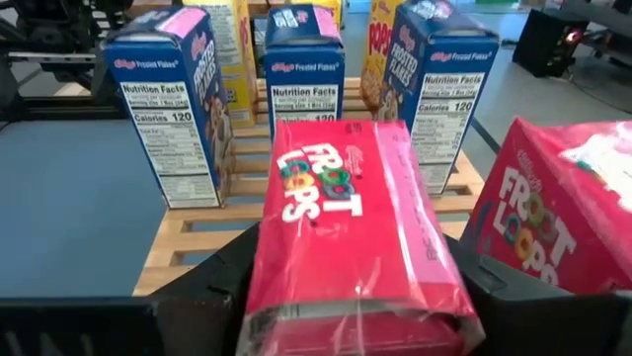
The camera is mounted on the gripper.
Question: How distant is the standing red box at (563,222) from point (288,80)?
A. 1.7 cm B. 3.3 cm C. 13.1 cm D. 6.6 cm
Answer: C

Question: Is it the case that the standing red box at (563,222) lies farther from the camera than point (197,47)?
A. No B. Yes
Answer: A

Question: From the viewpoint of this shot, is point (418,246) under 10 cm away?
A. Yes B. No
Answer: A

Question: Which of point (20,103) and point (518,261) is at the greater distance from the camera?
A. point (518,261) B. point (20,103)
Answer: B

